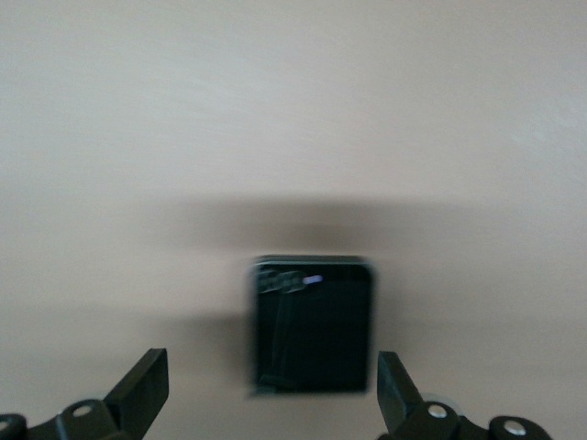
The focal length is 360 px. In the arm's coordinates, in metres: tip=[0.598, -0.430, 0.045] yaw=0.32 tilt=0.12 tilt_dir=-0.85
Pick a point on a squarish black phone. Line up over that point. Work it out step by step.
Squarish black phone: pixel (314, 323)
Spot straight below the gripper: (274, 331)
Error right in the image ~ 0.021 m
Error up in the image ~ 0.004 m
Image right, in the arm's axes = (cos(yaw), sin(yaw)) = (cos(0.32), sin(0.32)) = (0.949, 0.315)
Image up, in the arm's axes = (-sin(yaw), cos(yaw)) = (-0.315, 0.949)
Move = error right * image right + error up * image up = 0.021 * (0.949, 0.315) + 0.004 * (-0.315, 0.949) = (0.019, 0.010) m
Target = tip + move = (0.598, -0.430) + (0.019, 0.010) = (0.617, -0.420) m
Distance to move = sqrt(0.019**2 + 0.010**2) = 0.021 m
Lined up before moving (within 0.02 m)? 0.021 >= 0.02, so no
